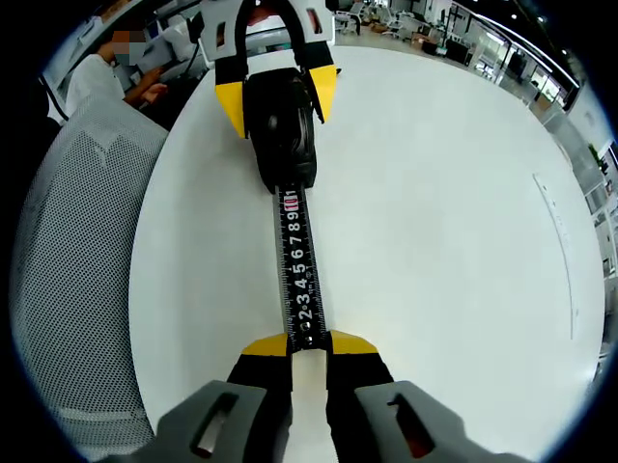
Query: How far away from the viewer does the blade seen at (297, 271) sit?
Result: 13.0 centimeters
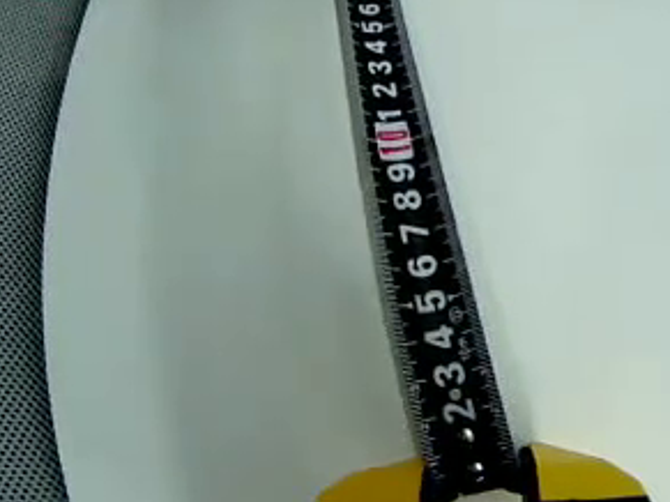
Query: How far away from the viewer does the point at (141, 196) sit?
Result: 19.1 centimeters
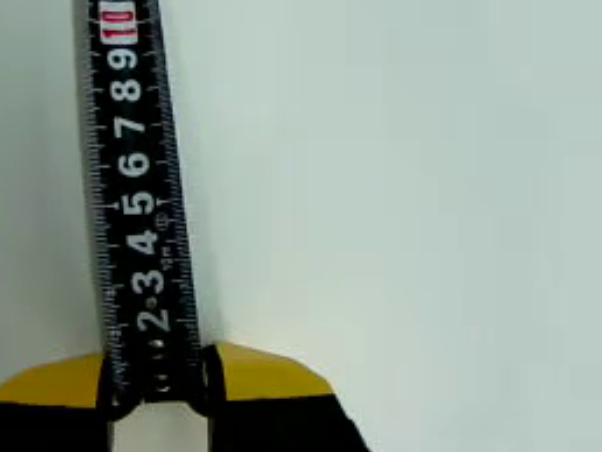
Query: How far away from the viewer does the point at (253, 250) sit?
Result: 13.6 centimeters
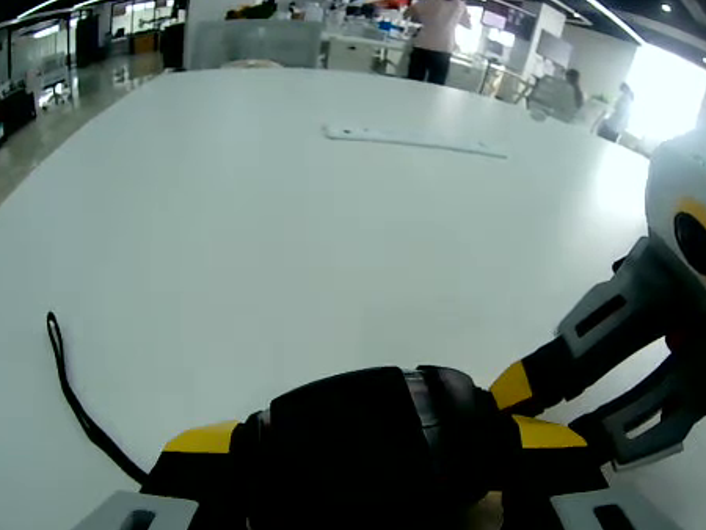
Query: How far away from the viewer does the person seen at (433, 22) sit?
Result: 223.1 centimeters
